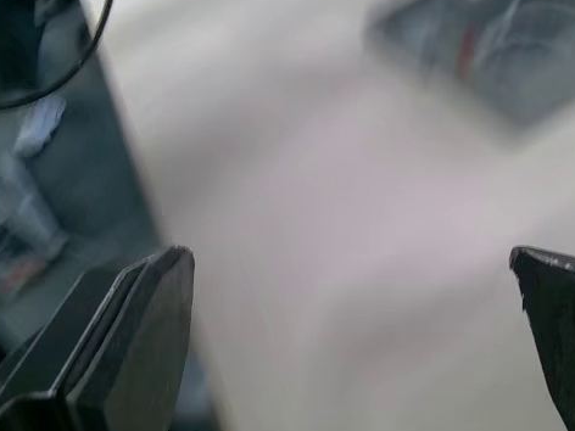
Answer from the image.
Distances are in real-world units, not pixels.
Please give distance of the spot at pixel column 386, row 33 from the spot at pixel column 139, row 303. Approximately 277 millimeters
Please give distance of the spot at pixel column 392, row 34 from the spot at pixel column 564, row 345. Approximately 258 millimeters
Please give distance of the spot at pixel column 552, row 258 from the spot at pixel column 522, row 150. Approximately 140 millimeters
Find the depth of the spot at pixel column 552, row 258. Approximately 84 millimeters
